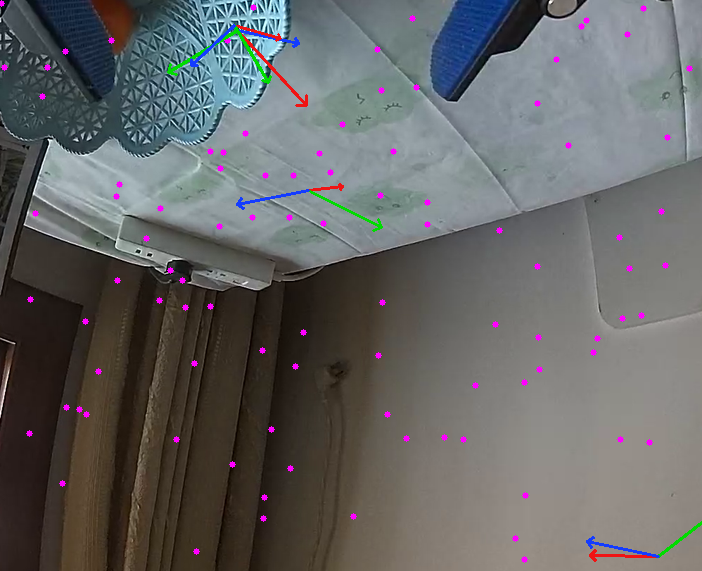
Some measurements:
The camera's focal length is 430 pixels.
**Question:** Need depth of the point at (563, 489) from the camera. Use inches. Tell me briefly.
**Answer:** 19.7 in.

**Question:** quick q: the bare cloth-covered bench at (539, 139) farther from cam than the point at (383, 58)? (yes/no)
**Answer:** Yes.

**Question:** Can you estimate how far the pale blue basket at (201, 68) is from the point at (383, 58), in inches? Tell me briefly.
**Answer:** It's about 3.7 in.

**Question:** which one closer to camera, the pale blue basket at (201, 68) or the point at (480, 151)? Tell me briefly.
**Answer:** Looks like the pale blue basket at (201, 68).

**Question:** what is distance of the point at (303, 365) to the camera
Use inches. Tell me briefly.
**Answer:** Approximately 33.6 in.

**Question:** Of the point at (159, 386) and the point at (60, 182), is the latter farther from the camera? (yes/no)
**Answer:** No.

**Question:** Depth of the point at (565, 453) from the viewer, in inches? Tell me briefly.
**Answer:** Roughly 20.4 in from the viewpoint.

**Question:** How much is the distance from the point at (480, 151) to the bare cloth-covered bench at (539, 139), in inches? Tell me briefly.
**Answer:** It's about 1.7 in.

